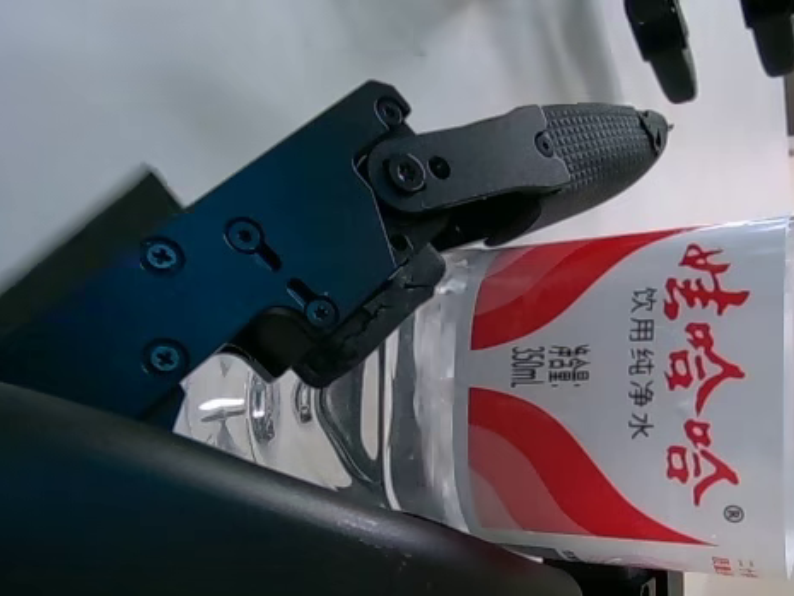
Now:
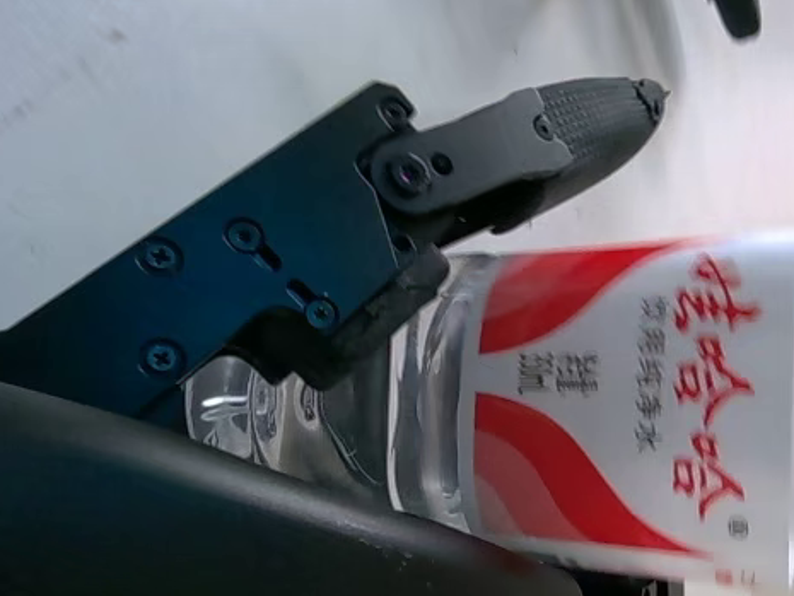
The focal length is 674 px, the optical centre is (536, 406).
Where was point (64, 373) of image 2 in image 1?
on the gripper
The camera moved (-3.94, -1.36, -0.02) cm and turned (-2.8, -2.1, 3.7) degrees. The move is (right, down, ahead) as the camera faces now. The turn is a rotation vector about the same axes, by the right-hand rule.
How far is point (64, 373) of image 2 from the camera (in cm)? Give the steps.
In image 1: it moves with the camera, so can't triangulate
Depth ≈ 6.2 cm
